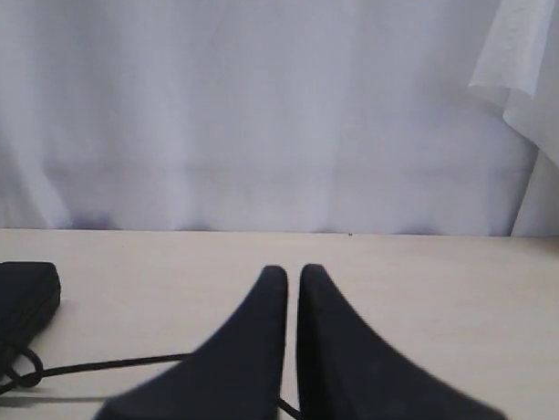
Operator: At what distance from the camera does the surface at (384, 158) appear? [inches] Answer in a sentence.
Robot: From where the picture was taken, the surface at (384, 158) is about 28.1 inches away.
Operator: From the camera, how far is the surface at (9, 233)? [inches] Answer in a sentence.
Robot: Relative to the camera, the surface at (9, 233) sits at a depth of 29.0 inches.
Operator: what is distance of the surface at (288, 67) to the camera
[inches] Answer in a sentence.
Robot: From the viewpoint of this photo, the surface at (288, 67) is 25.5 inches away.
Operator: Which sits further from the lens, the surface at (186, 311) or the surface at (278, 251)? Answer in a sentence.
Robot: Comparing how far the surface at (278, 251) and the surface at (186, 311) are from the camera, the farther is the surface at (278, 251).
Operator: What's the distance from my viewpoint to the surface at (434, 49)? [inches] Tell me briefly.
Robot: The camera depth at the surface at (434, 49) is 25.1 inches.
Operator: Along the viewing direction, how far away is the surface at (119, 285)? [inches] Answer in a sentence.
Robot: The distance from the camera to the surface at (119, 285) is 23.9 inches.
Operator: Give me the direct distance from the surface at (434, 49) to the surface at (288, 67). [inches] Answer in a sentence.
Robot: The surface at (434, 49) and the surface at (288, 67) are 8.2 inches apart.
